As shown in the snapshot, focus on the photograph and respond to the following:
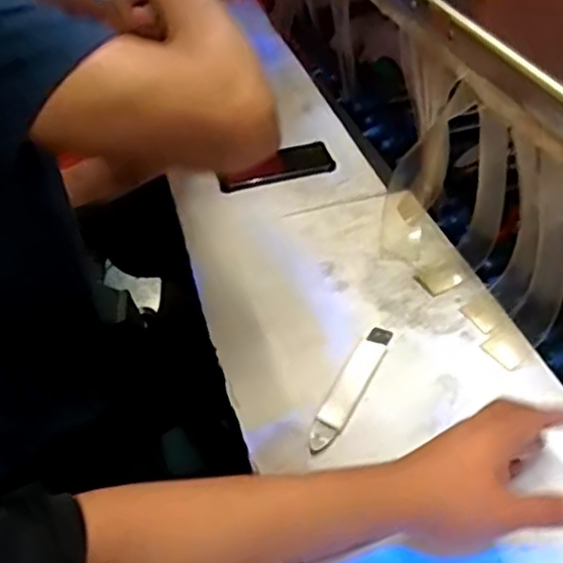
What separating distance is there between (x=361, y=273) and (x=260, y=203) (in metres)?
0.219

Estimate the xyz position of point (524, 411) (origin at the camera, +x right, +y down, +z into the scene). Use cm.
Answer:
(18.3, 9.7, 52.0)

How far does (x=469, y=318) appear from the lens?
28.79 inches

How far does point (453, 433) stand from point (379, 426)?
126 millimetres

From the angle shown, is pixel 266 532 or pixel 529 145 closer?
pixel 266 532

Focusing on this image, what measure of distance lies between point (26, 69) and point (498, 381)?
472 millimetres

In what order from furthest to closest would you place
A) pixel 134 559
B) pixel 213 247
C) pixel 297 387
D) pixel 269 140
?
pixel 213 247
pixel 297 387
pixel 269 140
pixel 134 559

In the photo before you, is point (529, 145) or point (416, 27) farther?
point (416, 27)

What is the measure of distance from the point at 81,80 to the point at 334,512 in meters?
0.345

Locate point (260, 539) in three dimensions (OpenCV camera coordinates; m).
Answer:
(-0.013, 0.165, 0.445)

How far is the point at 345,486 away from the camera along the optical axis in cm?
45.5

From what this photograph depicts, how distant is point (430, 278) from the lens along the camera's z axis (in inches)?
30.70

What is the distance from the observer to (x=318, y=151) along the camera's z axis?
103.2 cm

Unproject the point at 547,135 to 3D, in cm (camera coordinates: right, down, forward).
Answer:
(23.0, -12.6, 61.5)

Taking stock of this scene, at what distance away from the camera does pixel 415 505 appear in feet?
1.475

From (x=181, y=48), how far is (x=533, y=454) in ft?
1.416

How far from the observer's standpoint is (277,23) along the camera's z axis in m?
1.487

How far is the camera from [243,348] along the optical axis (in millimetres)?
744

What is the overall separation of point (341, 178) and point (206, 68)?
1.492ft

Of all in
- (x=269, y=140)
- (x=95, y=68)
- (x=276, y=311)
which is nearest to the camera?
(x=95, y=68)

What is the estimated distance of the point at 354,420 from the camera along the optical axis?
2.075 feet

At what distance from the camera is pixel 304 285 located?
31.67 inches

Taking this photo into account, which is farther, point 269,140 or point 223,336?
point 223,336
